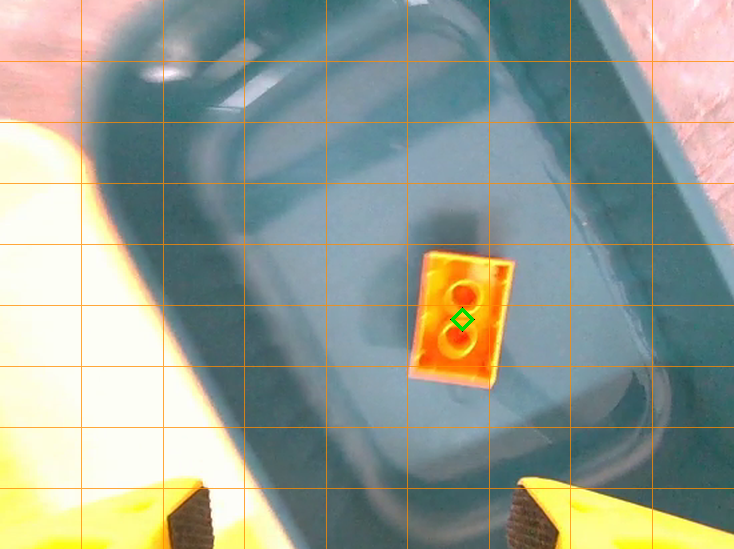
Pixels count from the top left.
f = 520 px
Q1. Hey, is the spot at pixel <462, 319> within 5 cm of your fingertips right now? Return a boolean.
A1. false

